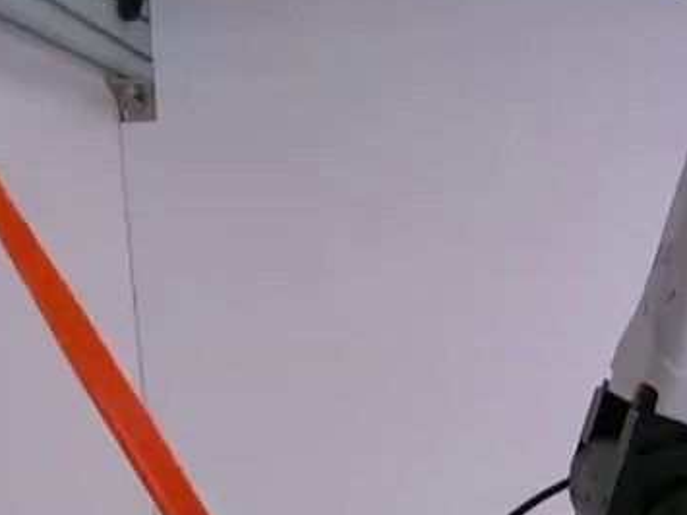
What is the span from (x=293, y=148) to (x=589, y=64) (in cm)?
31.1

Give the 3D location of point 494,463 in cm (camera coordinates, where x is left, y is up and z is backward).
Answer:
(-16.0, -21.9, -79.0)

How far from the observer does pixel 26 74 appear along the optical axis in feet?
1.982

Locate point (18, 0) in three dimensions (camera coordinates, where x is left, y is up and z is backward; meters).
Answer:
(0.221, 0.174, -0.534)

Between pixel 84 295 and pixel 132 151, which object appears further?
pixel 132 151

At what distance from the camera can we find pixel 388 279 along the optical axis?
0.787 meters

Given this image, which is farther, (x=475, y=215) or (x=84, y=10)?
(x=475, y=215)

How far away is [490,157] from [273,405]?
13.49 inches

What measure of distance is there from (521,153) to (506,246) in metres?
0.096

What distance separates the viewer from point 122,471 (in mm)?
746

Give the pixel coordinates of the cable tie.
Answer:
[93,353]

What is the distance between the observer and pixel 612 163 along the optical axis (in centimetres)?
76.4

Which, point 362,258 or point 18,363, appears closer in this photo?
point 18,363

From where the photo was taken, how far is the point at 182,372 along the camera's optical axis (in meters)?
0.807

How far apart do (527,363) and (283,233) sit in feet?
0.942

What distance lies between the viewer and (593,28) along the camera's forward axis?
76.0 centimetres

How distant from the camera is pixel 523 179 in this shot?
2.532 feet

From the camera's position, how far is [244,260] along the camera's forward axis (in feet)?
2.614
